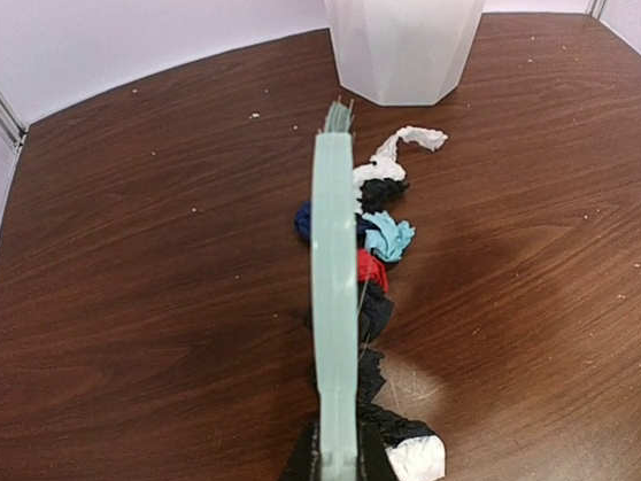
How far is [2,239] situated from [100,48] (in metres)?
0.306

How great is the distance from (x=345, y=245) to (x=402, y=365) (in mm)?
221

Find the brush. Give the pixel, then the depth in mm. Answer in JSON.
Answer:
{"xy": [331, 299], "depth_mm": 82}

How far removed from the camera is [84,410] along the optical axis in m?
0.266

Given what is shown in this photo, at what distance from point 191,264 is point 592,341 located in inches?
14.15

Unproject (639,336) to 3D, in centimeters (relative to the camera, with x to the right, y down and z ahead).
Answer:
(28.9, 8.8, 26.1)

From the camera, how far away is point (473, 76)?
459 mm

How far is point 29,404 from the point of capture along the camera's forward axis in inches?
10.48

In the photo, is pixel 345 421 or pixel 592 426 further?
pixel 592 426

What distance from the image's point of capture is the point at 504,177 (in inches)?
14.33

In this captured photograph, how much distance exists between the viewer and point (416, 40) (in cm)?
34.3

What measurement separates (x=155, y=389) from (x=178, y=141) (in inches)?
10.92

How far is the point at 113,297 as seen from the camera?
32.0 centimetres

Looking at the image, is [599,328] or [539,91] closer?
[599,328]

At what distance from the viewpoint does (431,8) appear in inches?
12.10

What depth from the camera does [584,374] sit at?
253 mm

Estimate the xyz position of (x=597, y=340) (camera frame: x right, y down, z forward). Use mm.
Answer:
(238, 87, 266)

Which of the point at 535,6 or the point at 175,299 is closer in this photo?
the point at 175,299
